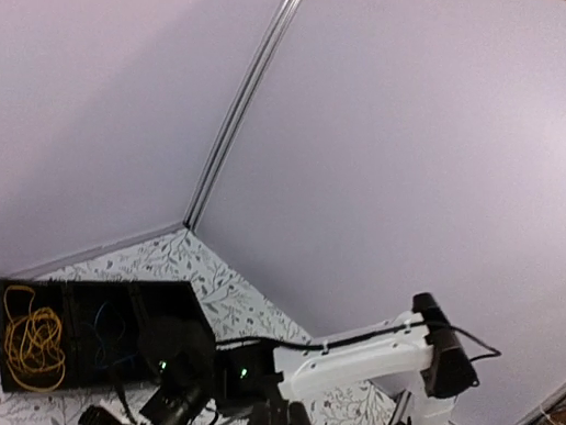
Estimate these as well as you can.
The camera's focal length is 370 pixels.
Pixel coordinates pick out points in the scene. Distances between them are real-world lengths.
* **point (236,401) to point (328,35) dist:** 73.5 centimeters.
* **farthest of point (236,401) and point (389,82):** Point (389,82).
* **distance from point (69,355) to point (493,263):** 78.7 centimeters.
